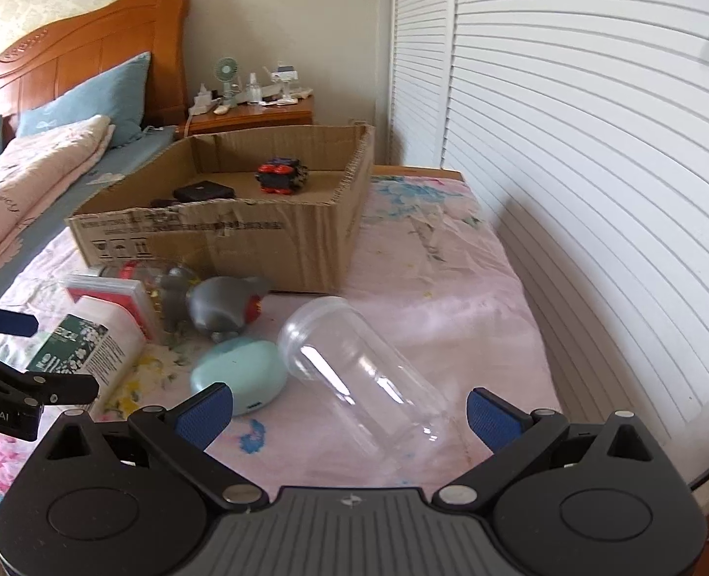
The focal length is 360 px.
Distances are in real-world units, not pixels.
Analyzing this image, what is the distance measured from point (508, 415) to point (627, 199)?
31.9cm

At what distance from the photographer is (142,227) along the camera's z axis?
9.74 inches

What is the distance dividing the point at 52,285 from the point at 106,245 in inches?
4.93

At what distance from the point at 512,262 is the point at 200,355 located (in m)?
0.480

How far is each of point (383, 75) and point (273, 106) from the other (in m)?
0.522

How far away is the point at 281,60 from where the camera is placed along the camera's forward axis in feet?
4.255

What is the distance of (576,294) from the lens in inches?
15.11

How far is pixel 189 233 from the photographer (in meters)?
0.247

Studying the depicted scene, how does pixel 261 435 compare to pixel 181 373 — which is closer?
pixel 261 435

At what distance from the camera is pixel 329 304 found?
0.197 metres

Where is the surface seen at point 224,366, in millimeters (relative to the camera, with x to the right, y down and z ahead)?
(-75, 45, 199)

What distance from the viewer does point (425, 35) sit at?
85.8 cm

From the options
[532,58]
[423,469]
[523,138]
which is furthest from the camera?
[523,138]

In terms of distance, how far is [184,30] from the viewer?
1.118 m

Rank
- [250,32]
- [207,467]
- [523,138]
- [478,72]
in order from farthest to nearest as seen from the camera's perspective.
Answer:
[250,32] > [478,72] > [523,138] > [207,467]

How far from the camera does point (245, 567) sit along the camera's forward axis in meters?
0.037

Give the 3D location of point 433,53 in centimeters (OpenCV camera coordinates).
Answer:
(21.1, -62.7, 81.3)

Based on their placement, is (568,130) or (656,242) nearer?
(656,242)

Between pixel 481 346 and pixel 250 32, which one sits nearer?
pixel 481 346

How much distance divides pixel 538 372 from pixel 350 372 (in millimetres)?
132

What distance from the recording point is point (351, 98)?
145.3 centimetres

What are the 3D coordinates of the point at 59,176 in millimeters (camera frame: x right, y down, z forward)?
(-834, -328, 749)

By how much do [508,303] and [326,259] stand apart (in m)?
0.141
